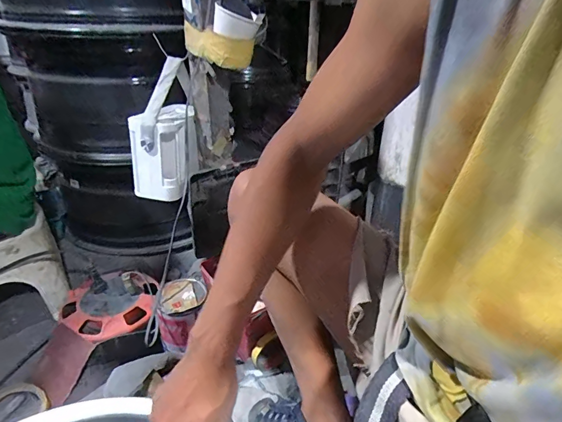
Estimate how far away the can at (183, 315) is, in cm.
76.2
